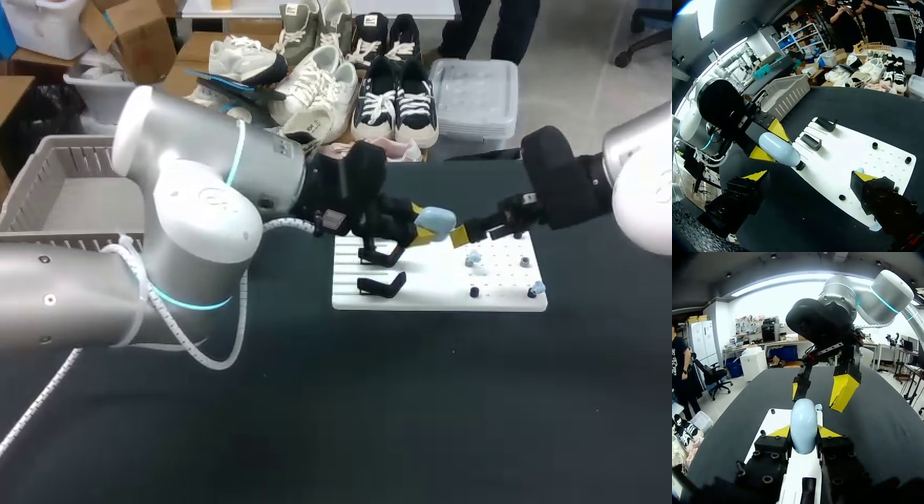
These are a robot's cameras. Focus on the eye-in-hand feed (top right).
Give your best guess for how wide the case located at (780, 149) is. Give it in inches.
About 0.9 in
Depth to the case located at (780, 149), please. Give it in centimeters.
About 11.5 cm
